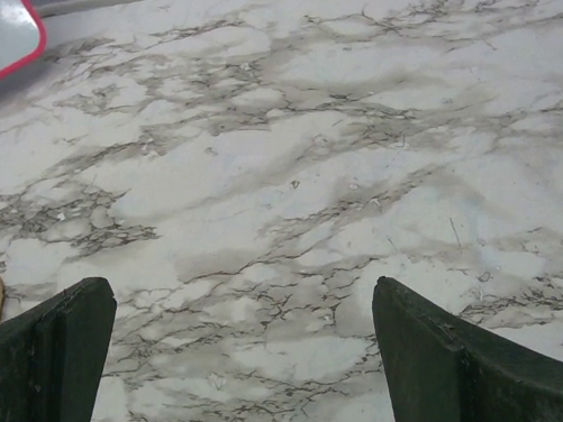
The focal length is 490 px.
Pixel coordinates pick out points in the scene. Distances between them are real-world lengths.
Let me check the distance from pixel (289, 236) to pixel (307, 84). 15.1 centimetres
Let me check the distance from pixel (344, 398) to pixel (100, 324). 16.2 centimetres
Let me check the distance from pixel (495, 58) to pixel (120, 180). 30.8 centimetres
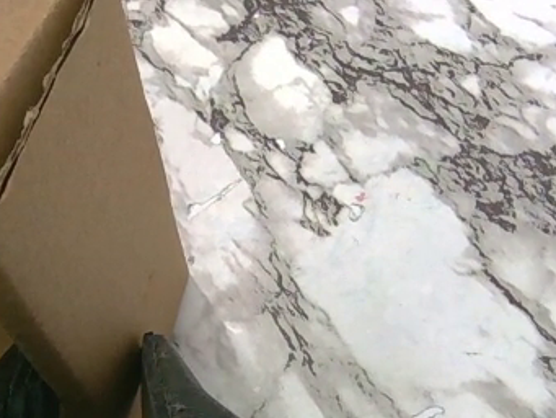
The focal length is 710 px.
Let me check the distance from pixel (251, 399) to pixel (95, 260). 6.4 centimetres
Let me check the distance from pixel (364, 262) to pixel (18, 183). 10.7 centimetres
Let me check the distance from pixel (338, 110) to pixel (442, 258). 5.1 centimetres
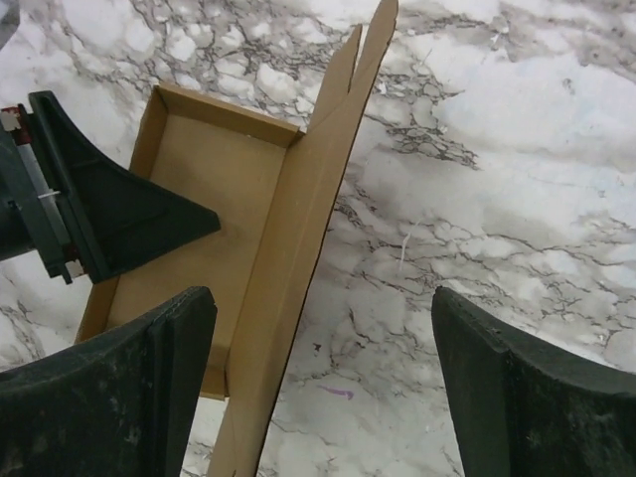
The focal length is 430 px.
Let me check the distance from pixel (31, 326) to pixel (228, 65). 27.1 centimetres
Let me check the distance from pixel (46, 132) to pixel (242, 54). 17.9 centimetres
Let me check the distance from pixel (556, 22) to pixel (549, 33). 0.9 centimetres
